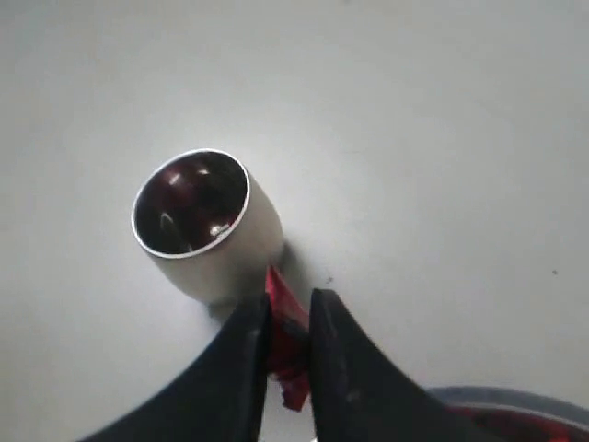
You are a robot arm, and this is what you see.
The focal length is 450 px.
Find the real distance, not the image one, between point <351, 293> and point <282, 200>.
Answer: 87 millimetres
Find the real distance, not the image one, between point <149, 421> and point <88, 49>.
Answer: 526 millimetres
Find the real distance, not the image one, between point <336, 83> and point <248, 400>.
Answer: 332 millimetres
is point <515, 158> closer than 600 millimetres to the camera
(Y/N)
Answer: Y
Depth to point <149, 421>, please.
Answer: Point <149, 421> sits about 63 millimetres away.
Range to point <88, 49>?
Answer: It's roughly 505 millimetres from the lens.
